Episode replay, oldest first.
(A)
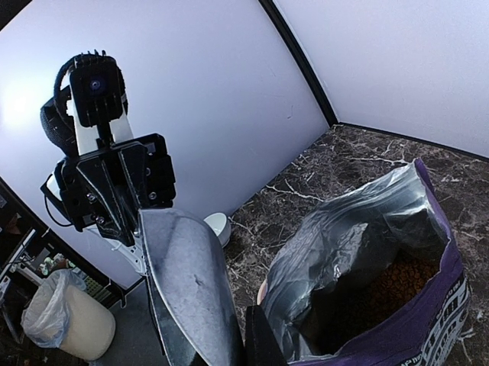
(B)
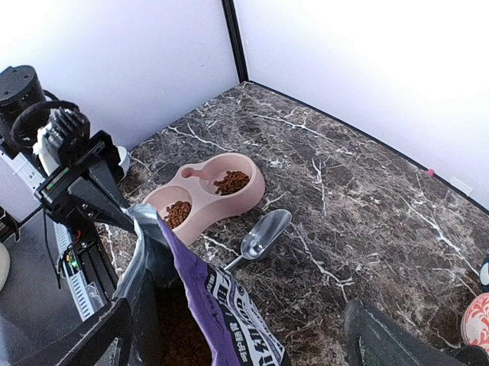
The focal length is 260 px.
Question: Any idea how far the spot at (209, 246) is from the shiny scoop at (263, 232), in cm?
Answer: approx. 12.1 cm

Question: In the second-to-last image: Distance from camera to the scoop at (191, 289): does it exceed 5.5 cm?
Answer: yes

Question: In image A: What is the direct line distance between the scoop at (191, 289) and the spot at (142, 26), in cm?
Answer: approx. 77.4 cm

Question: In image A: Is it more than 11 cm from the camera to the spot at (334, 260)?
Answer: yes

